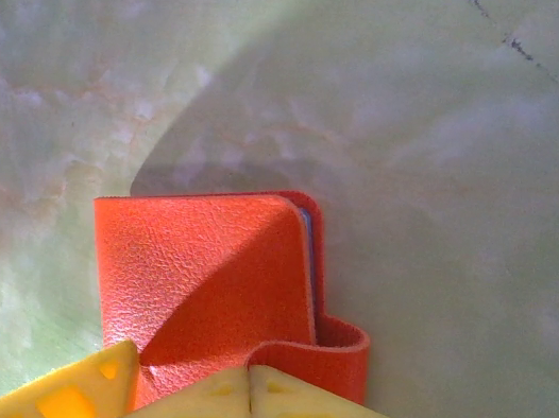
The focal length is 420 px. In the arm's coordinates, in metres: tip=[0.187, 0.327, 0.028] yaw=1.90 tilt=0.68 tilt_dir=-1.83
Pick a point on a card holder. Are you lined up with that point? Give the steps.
Card holder: pixel (202, 279)
Spot straight below the gripper: (287, 360)
Offset right in the picture: about -0.014 m
Offset up in the picture: about 0.023 m
Picture right, in the arm's axes = (cos(yaw), sin(yaw)) = (cos(1.90), sin(1.90)) = (-0.323, 0.946)
Picture up, in the arm's axes = (-sin(yaw), cos(yaw)) = (-0.946, -0.323)
Move = offset right * picture right + offset up * picture up = -0.014 * (-0.323, 0.946) + 0.023 * (-0.946, -0.323) = (-0.017, -0.021) m
New position = tip + move = (0.187, 0.327) + (-0.017, -0.021) = (0.170, 0.306) m
Length of the move = sqrt((-0.017)^2 + (-0.021)^2) = 0.027 m
Lined up (within 0.02 m)? 0.027 >= 0.02, so no
